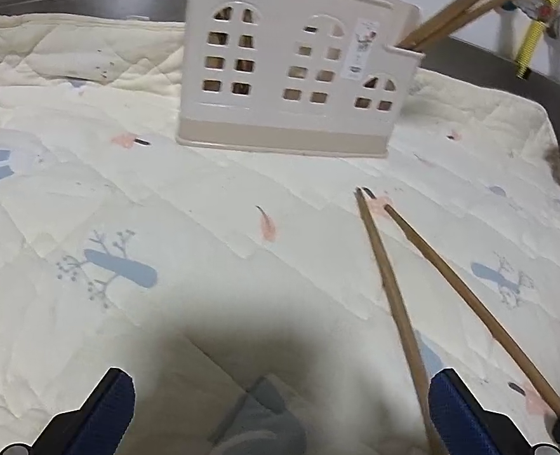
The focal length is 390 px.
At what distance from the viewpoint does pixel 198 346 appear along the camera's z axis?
0.176 meters

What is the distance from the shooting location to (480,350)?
0.659 feet

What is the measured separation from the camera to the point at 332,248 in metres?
0.246

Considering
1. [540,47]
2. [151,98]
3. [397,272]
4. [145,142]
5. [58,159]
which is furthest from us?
[540,47]

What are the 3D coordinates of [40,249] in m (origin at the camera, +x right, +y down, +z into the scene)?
(-0.140, 0.010, 0.198)

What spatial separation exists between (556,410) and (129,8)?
45.4cm

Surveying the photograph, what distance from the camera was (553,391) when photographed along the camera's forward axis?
181 millimetres

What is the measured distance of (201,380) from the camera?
0.163 m

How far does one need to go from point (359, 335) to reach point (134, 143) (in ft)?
0.730

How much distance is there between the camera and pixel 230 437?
5.69 inches

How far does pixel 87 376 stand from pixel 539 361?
0.260 meters

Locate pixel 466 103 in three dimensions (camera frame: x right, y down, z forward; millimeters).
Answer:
(239, -165, 446)

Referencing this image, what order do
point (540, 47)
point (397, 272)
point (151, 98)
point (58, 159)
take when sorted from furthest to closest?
point (540, 47) → point (151, 98) → point (58, 159) → point (397, 272)

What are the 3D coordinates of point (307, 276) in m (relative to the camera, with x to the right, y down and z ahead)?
(0.016, 0.028, 0.224)

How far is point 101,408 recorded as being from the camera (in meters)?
0.083

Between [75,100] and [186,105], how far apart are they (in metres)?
0.121

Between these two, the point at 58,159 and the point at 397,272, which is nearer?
the point at 397,272

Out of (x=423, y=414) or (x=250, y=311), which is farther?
(x=250, y=311)

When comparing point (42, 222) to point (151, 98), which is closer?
point (42, 222)

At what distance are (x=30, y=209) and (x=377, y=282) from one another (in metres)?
0.228

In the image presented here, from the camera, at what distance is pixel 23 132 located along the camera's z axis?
0.894ft

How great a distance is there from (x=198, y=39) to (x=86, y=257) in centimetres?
16.8

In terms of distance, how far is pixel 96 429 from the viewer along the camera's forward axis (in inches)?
3.06
